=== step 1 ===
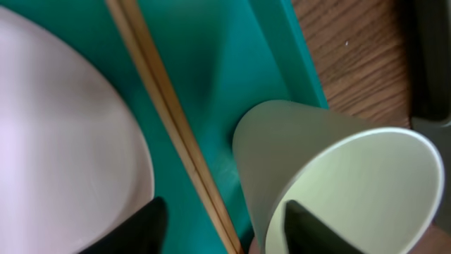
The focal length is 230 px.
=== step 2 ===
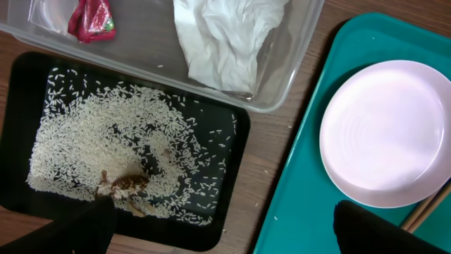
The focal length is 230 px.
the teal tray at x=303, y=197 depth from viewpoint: 315 mm.
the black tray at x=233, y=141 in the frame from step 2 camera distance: 302 mm.
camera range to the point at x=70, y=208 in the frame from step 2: 306 mm.
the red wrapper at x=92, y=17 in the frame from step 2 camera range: 258 mm.
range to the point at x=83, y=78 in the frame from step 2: 286 mm.
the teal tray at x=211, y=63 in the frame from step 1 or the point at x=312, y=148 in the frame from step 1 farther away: The teal tray at x=211, y=63 in the frame from step 1.
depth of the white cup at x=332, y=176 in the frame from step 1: 132 mm.
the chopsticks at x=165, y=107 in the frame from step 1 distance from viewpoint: 139 mm.
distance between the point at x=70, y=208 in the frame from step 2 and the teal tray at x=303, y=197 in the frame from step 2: 318 mm.
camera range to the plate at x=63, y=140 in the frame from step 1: 135 mm.
